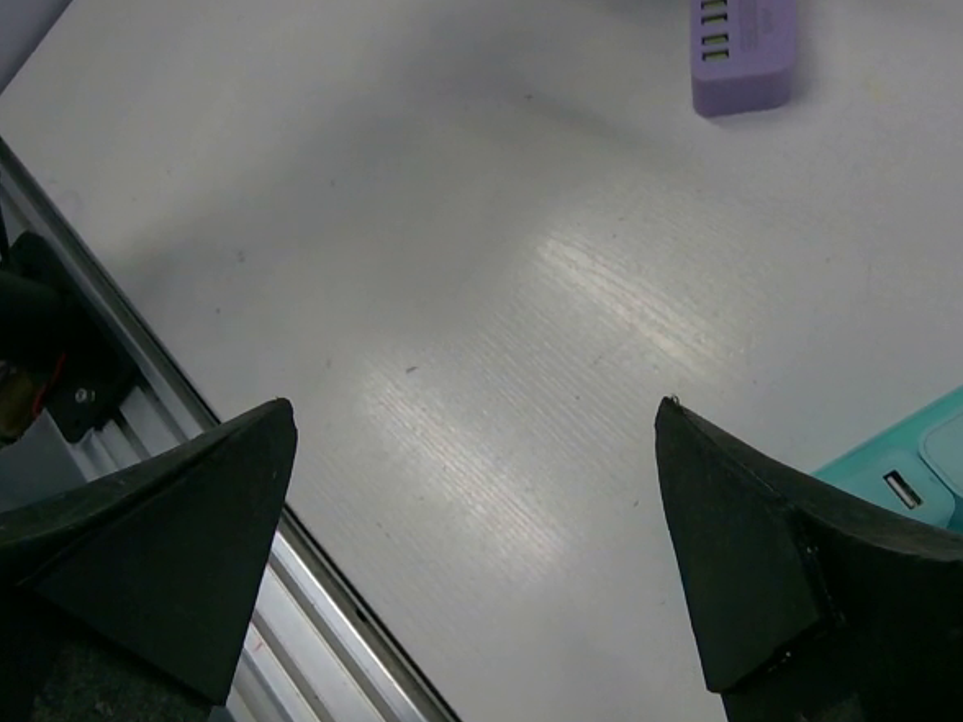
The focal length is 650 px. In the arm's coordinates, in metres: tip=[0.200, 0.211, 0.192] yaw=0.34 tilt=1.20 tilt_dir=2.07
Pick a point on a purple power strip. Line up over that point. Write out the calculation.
Purple power strip: pixel (741, 13)
Going straight down, the gripper lands at: (632, 476)
Offset right in the picture ≈ 0.074 m
Offset up in the picture ≈ 0.221 m
Picture right, in the arm's axes = (cos(yaw), sin(yaw)) = (cos(0.34), sin(0.34)) = (0.943, 0.333)
Picture up, in the arm's axes = (-sin(yaw), cos(yaw)) = (-0.333, 0.943)
Move = offset right · picture right + offset up · picture up = 0.074 · (0.943, 0.333) + 0.221 · (-0.333, 0.943) = (-0.004, 0.233) m
Goal = tip + move = (0.200, 0.211) + (-0.004, 0.233) = (0.196, 0.444) m
Length of the move = √((-0.004)² + 0.233²) = 0.233 m
Lined up before moving (within 0.02 m)? 0.233 ≥ 0.02, so no
